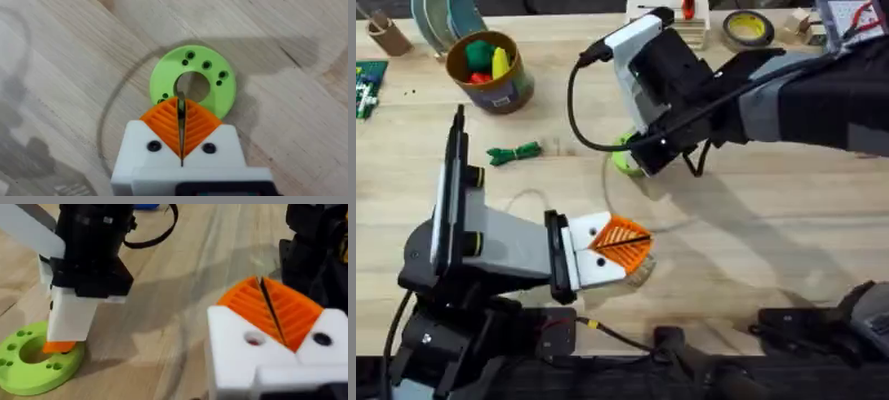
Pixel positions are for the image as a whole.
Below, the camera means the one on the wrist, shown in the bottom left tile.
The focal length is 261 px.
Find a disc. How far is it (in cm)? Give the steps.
Pixel: (14, 364)
Edge pixels: (1, 341), (68, 380)
Span in the image = sqrt((68 - 1)^2 + (380 - 341)^2) = 78 px
True span ≈ 8.7 cm
Depth = focal length * true span / span in the image = 261 * 8.7 / 78 = 29.1 cm
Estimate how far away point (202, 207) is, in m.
0.687
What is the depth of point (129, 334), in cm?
34.2
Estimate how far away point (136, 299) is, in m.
0.393
